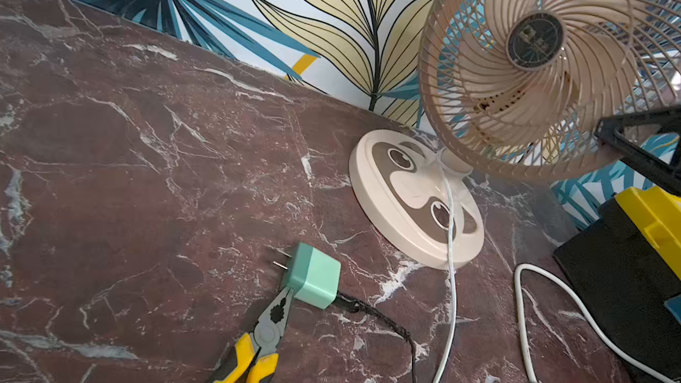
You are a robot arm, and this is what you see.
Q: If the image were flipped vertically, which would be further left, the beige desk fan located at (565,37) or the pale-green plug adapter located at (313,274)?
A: the pale-green plug adapter
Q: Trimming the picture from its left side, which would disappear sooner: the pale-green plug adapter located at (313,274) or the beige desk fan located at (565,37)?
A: the pale-green plug adapter
